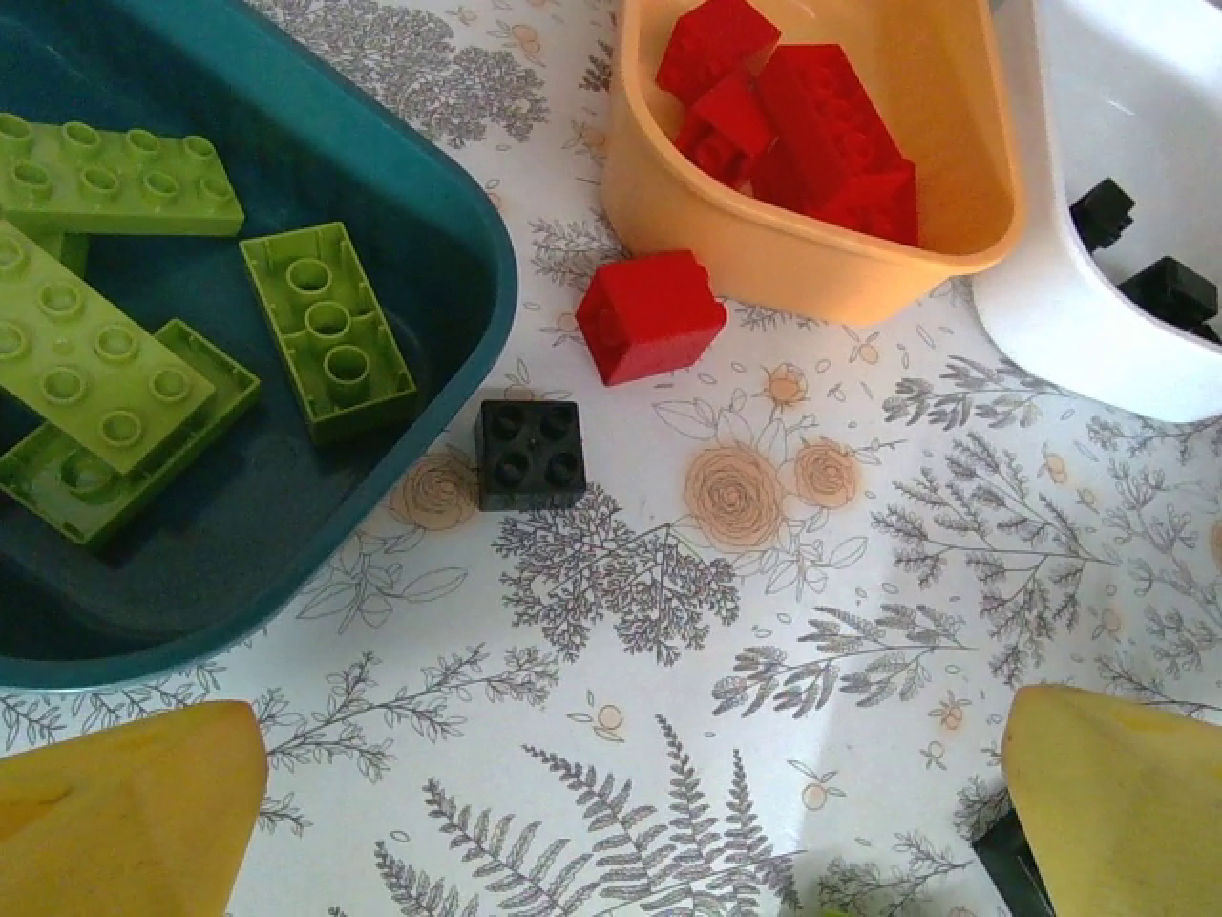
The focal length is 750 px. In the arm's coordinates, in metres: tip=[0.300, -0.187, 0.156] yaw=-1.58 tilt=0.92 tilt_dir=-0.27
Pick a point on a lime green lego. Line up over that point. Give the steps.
Lime green lego: at (329, 325)
Where the gripper would land: (476, 771)
Offset right in the image: about -0.057 m
Offset up in the image: about 0.127 m
Image right, in the arm's axes = (cos(yaw), sin(yaw)) = (cos(-1.58), sin(-1.58)) = (-0.009, -1.000)
Image up, in the arm's axes = (-sin(yaw), cos(yaw)) = (1.000, -0.009)
Move = offset right * image right + offset up * image up = -0.057 * (-0.009, -1.000) + 0.127 * (1.000, -0.009) = (0.128, 0.056) m
New position = tip + move = (0.300, -0.187) + (0.128, 0.056) = (0.428, -0.131) m
Distance to move = sqrt(0.128^2 + 0.056^2) = 0.140 m
Already lined up (within 0.02 m)? 0.140 >= 0.02, so no
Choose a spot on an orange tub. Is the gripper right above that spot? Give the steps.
Orange tub: at (923, 56)
Where the gripper would land: (476, 771)
Offset right in the image: about 0.184 m
Offset up in the image: about 0.313 m
Image right, in the arm's axes = (cos(yaw), sin(yaw)) = (cos(-1.58), sin(-1.58)) = (-0.009, -1.000)
Image up, in the arm's axes = (-sin(yaw), cos(yaw)) = (1.000, -0.009)
Move = offset right * image right + offset up * image up = 0.184 * (-0.009, -1.000) + 0.313 * (1.000, -0.009) = (0.311, -0.187) m
New position = tip + move = (0.300, -0.187) + (0.311, -0.187) = (0.611, -0.374) m
Distance to move = sqrt(0.311^2 + (-0.187)^2) = 0.363 m
Lined up (within 0.02 m)? 0.363 >= 0.02, so no
